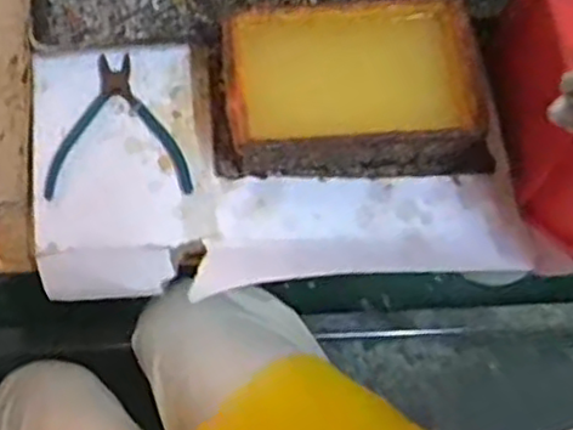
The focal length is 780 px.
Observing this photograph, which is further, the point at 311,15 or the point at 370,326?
the point at 370,326

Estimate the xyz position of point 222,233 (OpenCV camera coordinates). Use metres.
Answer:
(-0.055, 0.016, 0.656)

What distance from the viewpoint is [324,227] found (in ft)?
2.201

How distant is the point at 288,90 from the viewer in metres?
0.690

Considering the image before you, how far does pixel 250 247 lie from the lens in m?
0.649

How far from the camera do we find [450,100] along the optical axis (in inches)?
26.09

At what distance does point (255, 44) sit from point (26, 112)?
0.710ft

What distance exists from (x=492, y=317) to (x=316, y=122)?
2.685 ft

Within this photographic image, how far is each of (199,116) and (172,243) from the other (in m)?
0.123

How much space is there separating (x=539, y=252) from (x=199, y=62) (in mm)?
334

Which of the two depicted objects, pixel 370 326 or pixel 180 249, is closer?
pixel 180 249

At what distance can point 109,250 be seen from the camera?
65.2cm

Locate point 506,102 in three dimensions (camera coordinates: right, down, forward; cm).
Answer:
(19.1, -10.0, 72.3)

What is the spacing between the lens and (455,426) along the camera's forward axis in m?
1.511

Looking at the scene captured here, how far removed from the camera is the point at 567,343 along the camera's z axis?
1506mm

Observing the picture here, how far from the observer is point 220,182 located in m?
0.675

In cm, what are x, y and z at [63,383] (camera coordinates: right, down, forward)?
(-21.6, 16.2, 73.6)

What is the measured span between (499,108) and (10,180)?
1.460ft

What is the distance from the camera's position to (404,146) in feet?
2.151

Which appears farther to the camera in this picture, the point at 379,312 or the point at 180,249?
the point at 379,312

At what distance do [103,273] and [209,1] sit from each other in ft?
0.905
